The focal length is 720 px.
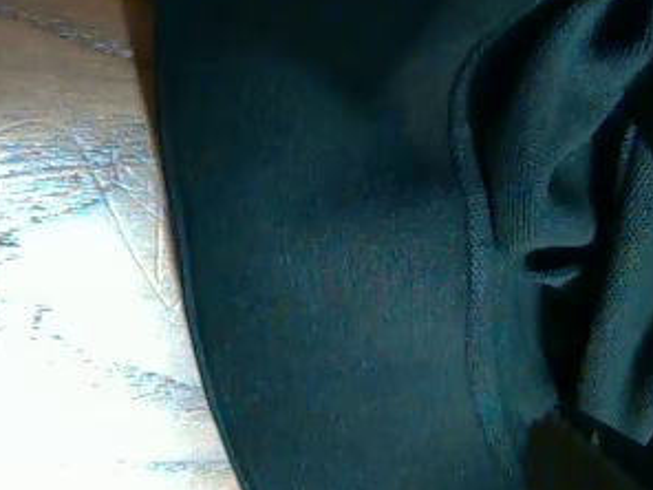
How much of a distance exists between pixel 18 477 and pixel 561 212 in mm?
113

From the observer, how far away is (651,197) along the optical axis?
0.13 metres

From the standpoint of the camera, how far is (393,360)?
150 mm

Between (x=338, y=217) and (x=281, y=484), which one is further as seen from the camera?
(x=281, y=484)

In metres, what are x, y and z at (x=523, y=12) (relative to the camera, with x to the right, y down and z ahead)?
(0.030, -0.036, 0.113)

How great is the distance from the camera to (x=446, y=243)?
0.455ft

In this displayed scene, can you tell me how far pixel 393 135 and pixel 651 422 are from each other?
0.08 meters

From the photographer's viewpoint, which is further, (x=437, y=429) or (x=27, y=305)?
(x=437, y=429)

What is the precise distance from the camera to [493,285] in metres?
0.15

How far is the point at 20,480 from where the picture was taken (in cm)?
13.4

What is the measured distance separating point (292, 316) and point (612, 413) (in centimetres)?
7.1

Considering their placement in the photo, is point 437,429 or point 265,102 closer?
point 265,102

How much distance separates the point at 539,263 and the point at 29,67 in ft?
0.33

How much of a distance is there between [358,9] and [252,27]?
1.7cm

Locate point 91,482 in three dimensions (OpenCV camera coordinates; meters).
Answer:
(-0.047, 0.047, 0.143)

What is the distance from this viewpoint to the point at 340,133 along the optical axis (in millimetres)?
121

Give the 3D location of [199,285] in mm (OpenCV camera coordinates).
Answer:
(-23, 7, 129)

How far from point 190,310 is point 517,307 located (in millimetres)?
66

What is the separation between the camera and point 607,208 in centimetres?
13.8

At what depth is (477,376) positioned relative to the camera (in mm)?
158

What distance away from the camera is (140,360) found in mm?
135
